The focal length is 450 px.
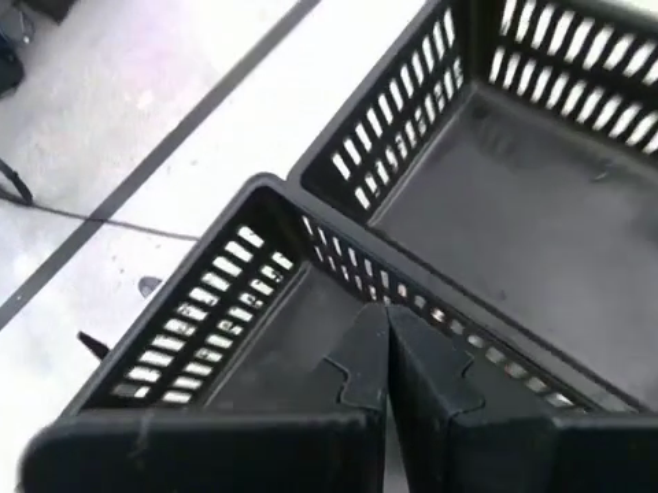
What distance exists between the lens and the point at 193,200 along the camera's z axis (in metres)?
1.45

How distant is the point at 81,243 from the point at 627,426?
173.7 centimetres

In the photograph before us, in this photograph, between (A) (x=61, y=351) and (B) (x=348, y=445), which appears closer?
(B) (x=348, y=445)

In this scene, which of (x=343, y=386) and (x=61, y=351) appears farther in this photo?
(x=61, y=351)

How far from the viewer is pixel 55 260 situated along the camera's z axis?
5.075 feet

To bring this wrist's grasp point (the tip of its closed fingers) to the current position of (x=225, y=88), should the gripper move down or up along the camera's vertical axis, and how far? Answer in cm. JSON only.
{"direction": "up", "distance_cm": 56.9}

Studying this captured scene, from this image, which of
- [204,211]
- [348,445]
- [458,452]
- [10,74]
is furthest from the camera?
[10,74]

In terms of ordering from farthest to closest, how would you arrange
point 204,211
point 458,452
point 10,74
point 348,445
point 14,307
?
point 10,74
point 14,307
point 204,211
point 458,452
point 348,445

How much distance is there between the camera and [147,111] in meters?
1.63

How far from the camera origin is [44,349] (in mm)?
1452

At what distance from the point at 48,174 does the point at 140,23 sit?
68.7 centimetres

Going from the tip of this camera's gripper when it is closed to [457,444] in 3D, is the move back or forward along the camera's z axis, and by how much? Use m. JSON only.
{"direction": "back", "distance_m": 0.053}

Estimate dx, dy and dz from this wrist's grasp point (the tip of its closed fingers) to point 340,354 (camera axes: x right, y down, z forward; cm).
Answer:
(-1.2, -0.1, -3.1)

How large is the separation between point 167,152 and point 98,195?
0.966 feet

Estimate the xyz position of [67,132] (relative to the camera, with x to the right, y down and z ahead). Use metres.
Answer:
(-0.988, -0.433, 1.714)

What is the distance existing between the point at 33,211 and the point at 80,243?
0.28 metres

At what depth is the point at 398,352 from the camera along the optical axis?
3.37 inches

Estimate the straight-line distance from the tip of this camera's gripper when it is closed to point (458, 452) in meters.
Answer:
0.05

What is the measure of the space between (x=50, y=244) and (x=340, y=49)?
120.2cm

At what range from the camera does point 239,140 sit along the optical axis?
1.47m

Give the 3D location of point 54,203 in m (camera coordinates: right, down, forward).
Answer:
(-0.987, -0.155, 1.626)

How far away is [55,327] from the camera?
4.808 ft

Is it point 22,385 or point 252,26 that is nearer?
point 22,385

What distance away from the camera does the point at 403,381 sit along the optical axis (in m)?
0.08

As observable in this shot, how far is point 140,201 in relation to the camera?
4.967 ft

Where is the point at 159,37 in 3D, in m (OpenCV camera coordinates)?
(-0.649, -0.802, 1.728)

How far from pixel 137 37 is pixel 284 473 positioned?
205.4cm
